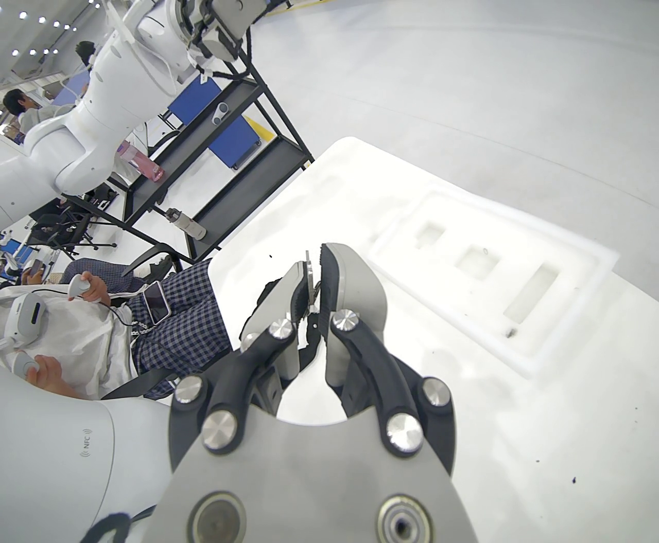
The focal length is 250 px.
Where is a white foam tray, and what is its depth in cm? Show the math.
Pixel: (506, 276)
Edges: (411, 205), (575, 318)
Size in the image = √((575 - 411)² + (318 - 205)²) = 199 px
Physical size ≈ 31.0 cm
Depth = focal length · physical size / size in the image = 250 · 31.0 / 199 = 38.9 cm
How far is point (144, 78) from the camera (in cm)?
32.9
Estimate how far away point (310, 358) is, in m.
0.461
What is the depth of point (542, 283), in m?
0.327
